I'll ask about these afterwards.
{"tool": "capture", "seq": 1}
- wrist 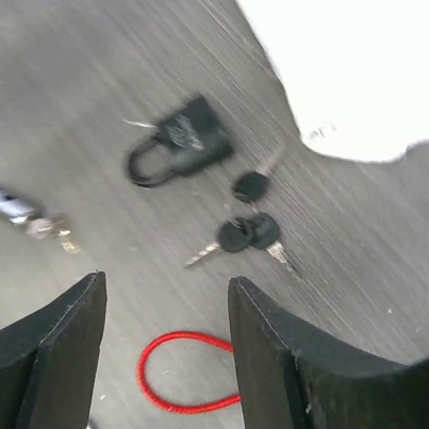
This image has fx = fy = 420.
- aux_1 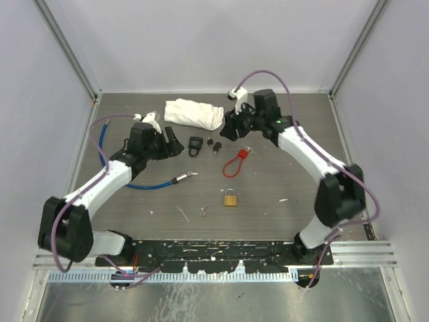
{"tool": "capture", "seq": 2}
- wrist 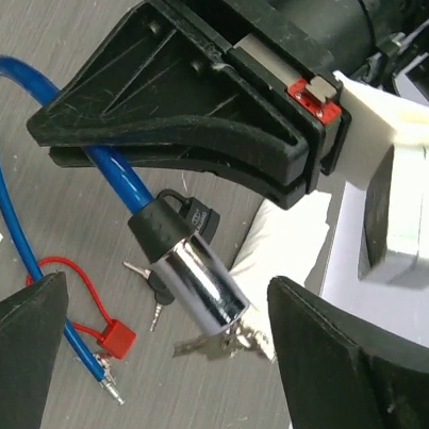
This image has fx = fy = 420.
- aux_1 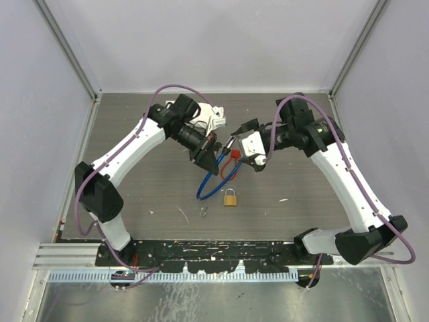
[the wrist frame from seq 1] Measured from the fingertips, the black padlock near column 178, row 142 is 20.9 cm away.
